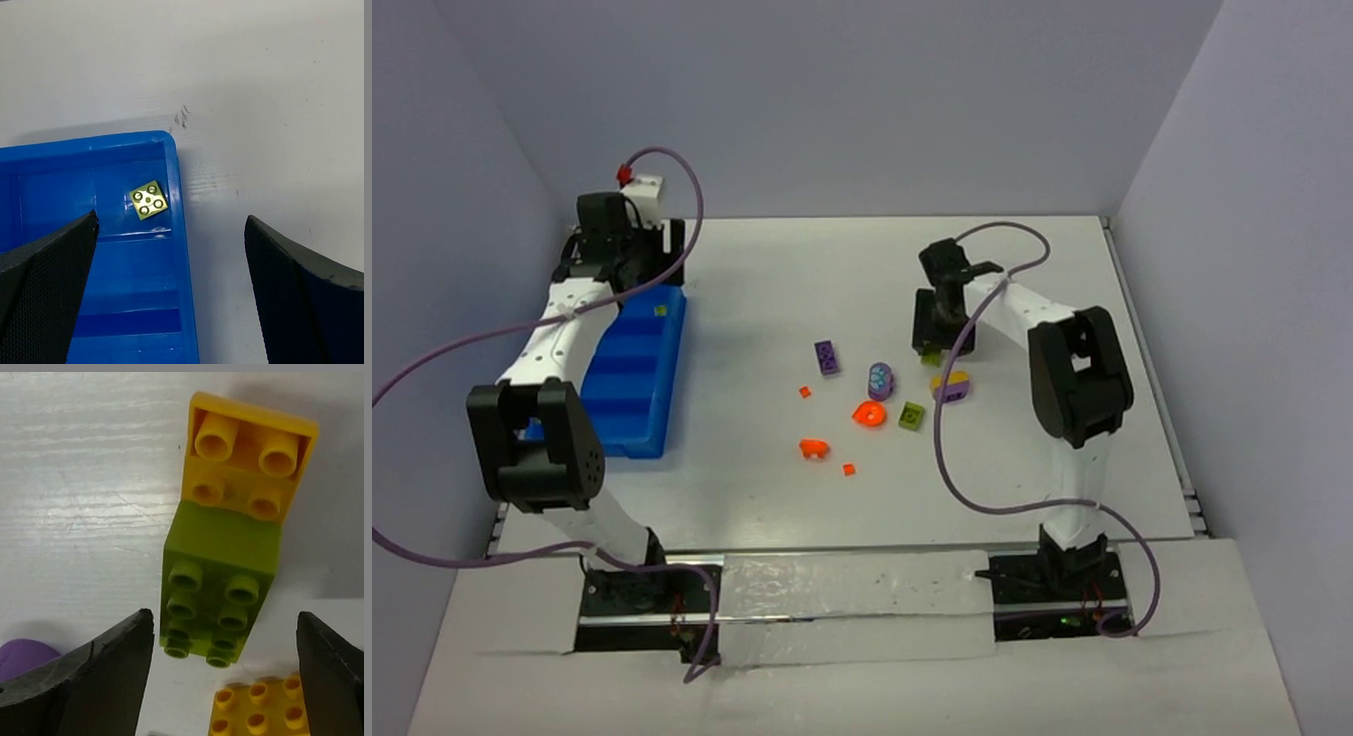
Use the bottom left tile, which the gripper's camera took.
To grasp the green-and-yellow brick near (221,582), what opening width is needed?
3.1 centimeters, roughly.
Between the green-and-yellow brick near (221,582) and the yellow-and-purple brick near (266,733), which is nearer the lens?
That's the green-and-yellow brick.
